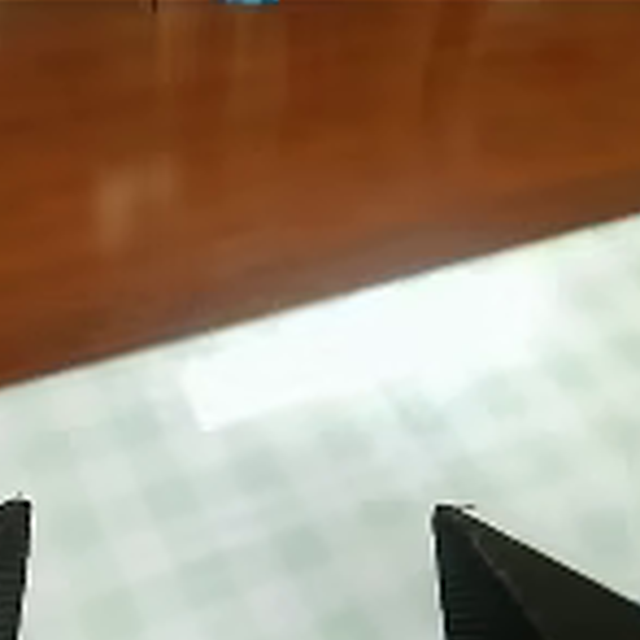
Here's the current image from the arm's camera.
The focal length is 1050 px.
From the camera, point (x=354, y=298) is more distant than point (x=306, y=454) by 13.9 cm.
In this image, the depth of point (x=45, y=428) is roughly 84.6 cm.
From point (x=402, y=542) to point (x=616, y=367) it is 29.2 cm.
Comparing point (x=402, y=542) and point (x=616, y=367), the more distant object is point (x=616, y=367).
The scene depth at point (x=607, y=402) is 94.5 cm.
